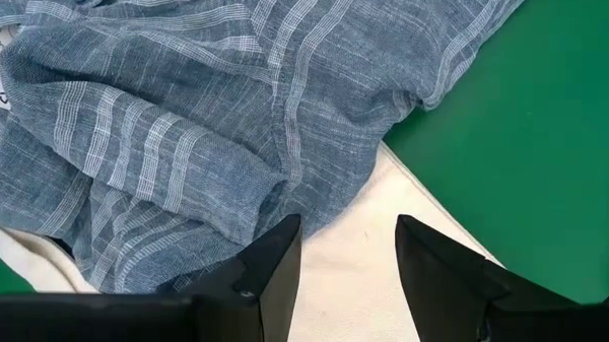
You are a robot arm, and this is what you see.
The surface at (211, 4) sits 23.3 cm from the camera.
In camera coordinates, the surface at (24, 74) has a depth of 19.1 cm.
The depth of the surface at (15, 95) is 18.5 cm.
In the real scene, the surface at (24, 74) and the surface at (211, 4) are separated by 12.2 cm, point to point.
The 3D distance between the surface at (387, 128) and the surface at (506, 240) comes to 10.7 cm.
